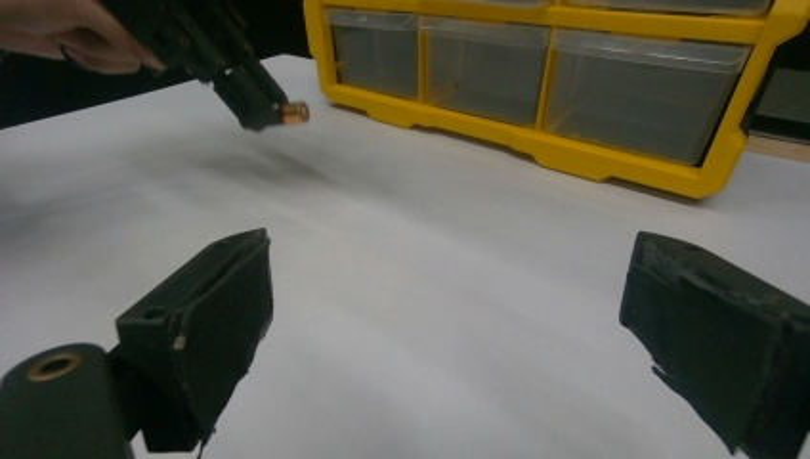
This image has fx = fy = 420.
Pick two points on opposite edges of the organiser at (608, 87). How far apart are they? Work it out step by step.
True size ≈ 37.0 cm
Edge pixels: (331, 99), (749, 99)
Apparent size = 749 − 331 = 418 px
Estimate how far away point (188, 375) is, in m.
0.065
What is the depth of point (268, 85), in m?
0.282
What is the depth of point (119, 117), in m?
0.486
